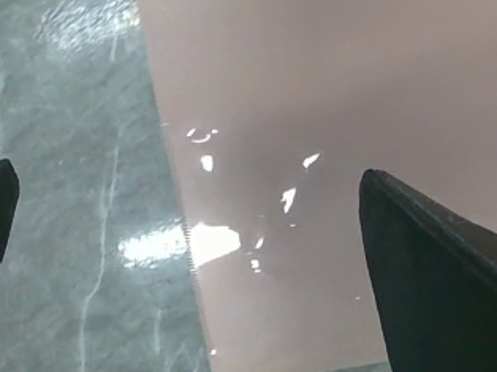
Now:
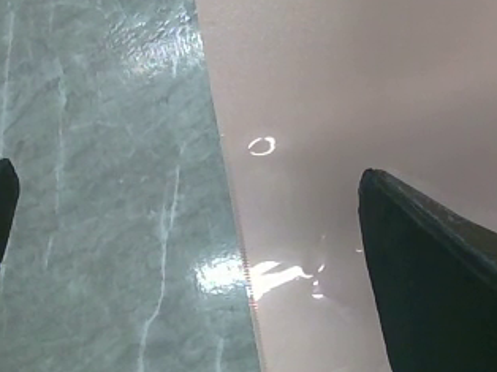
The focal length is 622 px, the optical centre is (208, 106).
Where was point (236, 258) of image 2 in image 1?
[174, 234]
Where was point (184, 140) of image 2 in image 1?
[123, 122]
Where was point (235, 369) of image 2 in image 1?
[172, 337]
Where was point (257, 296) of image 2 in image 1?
[198, 271]
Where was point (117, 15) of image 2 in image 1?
[56, 0]
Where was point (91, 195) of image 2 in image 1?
[30, 177]
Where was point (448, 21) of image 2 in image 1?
[369, 12]
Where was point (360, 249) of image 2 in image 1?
[288, 222]
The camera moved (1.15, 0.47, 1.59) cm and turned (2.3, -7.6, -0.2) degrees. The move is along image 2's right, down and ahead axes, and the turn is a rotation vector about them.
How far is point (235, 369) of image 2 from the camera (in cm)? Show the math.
Match in image 1: (172, 337)
Lens distortion: small
Corrected for the turn = (172, 337) rotated by (-2.3, 7.6, 0.2) degrees = (254, 366)
Shift in x = 254 − 235 = 19 px
Pixels from centre = 254 − 208 = 46 px
Depth = (focal length × move right − pixels from centre × move ahead) ÷ shift = (622 × 1.15 − 46 × 1.59) ÷ 19 = (715.3 − 73.14) ÷ 19 = 642.16 ÷ 19 = 33.8 cm
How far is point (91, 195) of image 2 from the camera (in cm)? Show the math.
Match in image 1: (30, 177)
Lens distortion: small
Corrected for the turn = (30, 177) rotated by (-2.3, 7.6, 0.2) degrees = (116, 200)
Shift in x = 116 − 91 = 25 px
Pixels from centre = 116 − 208 = -92 px
Depth = (focal length × move right − pixels from centre × move ahead) ÷ shift = (622 × 1.15 − (-92) × 1.59) ÷ 25 = (715.3 − (-146.28)) ÷ 25 = 861.58 ÷ 25 = 34.5 cm
